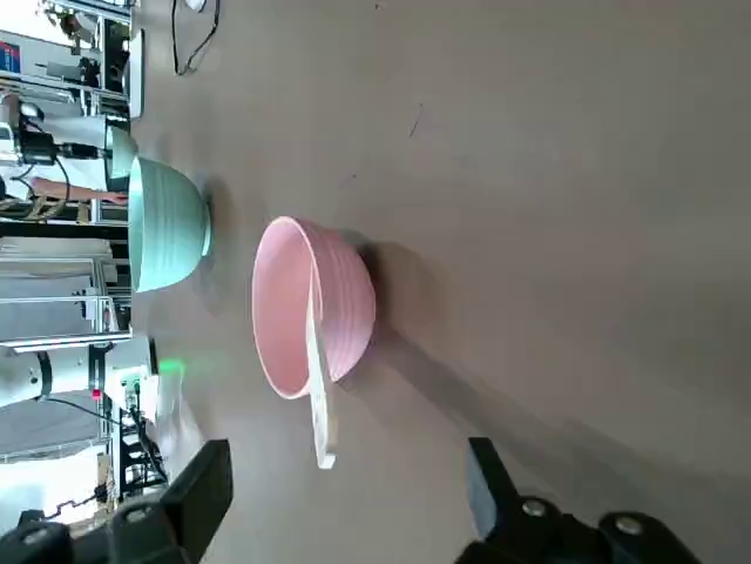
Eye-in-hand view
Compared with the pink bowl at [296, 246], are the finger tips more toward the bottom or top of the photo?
bottom
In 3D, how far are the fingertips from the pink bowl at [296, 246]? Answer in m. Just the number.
0.202
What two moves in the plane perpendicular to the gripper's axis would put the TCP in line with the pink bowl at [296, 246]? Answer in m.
0.051 to the left, 0.061 up
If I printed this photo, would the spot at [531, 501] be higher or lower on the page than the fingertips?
lower
